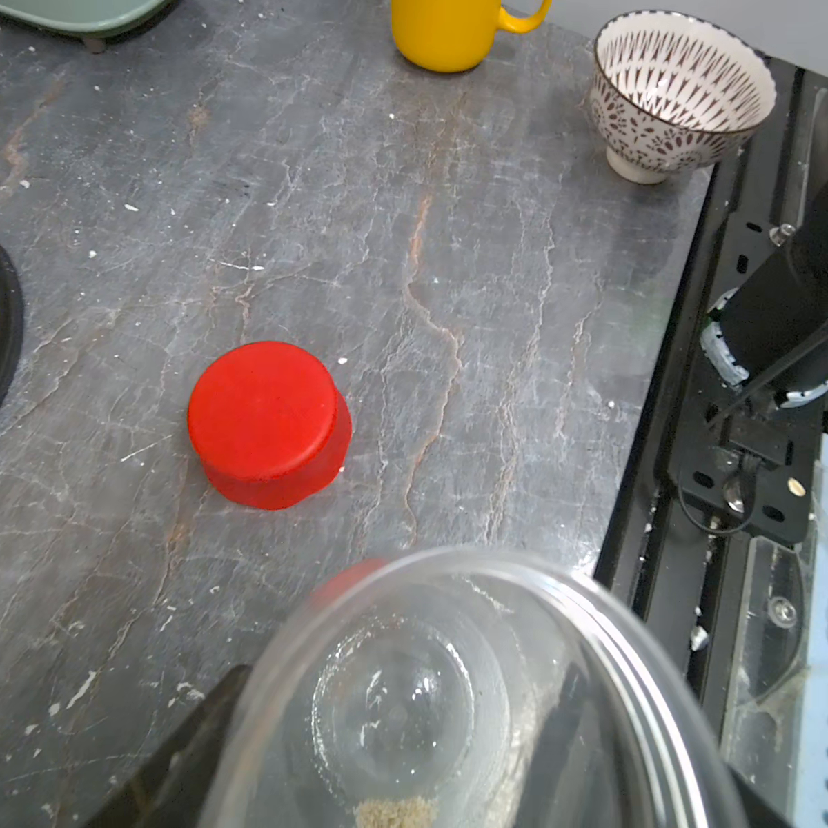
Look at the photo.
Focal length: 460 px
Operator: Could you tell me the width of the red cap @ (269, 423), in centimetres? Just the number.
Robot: 6.4
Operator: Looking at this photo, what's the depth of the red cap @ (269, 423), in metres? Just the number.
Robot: 0.201
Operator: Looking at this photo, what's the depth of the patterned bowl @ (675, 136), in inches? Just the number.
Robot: 10.4
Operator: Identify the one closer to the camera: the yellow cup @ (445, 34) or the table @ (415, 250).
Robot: table
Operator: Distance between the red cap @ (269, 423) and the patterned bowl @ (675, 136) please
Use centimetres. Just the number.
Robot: 26.8
